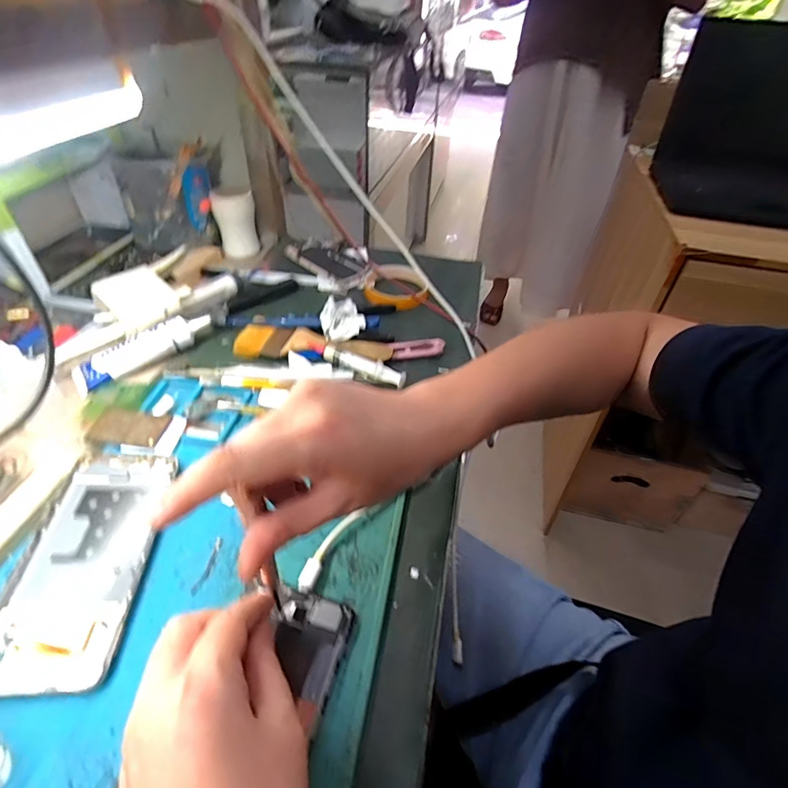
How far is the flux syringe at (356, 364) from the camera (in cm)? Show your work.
Opposite edges: (309, 345), (404, 385)
Physical size ~ 10.4 cm
Size in pixels = sqrt((404 - 309)**2 + (385 - 345)**2) = 103 px
Focal length ~ 460 px
Distance from the camera = focal length * physical size / size in pixels = 460 * 10.4 / 103 = 46.4 cm
